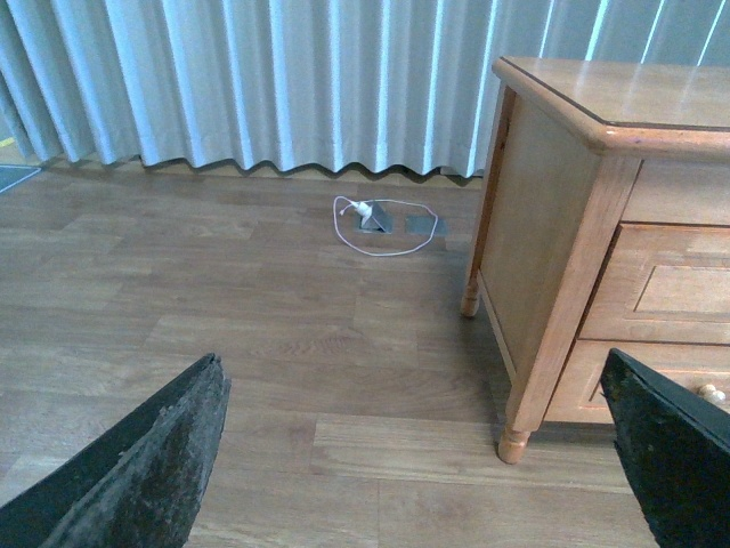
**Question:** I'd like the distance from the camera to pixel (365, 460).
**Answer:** 694 mm

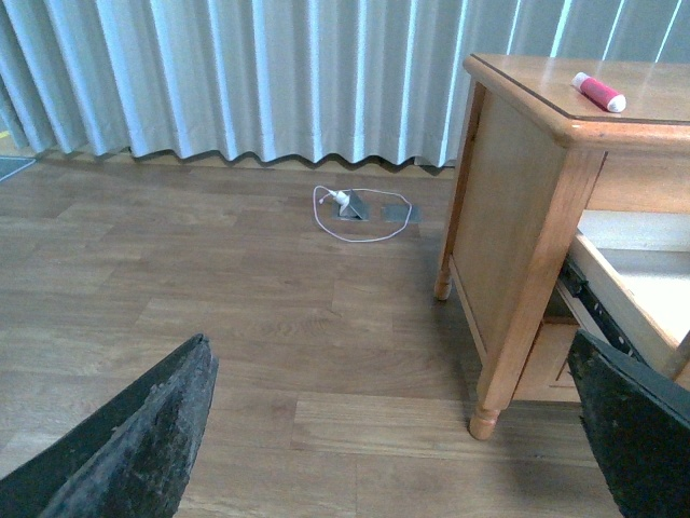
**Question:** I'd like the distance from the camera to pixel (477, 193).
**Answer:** 724 mm

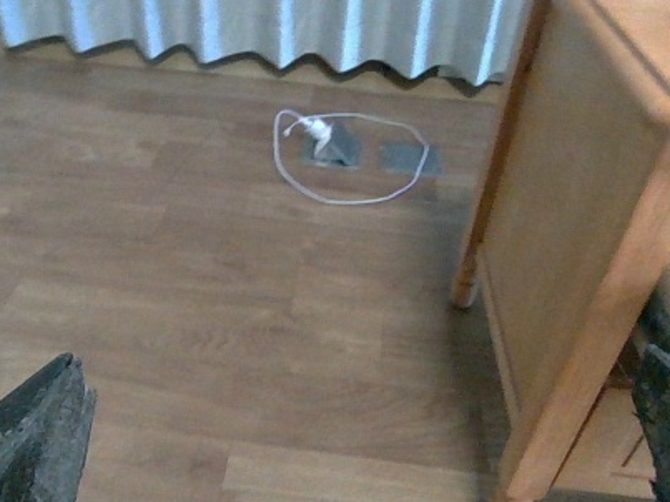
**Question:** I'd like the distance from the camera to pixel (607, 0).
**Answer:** 522 mm

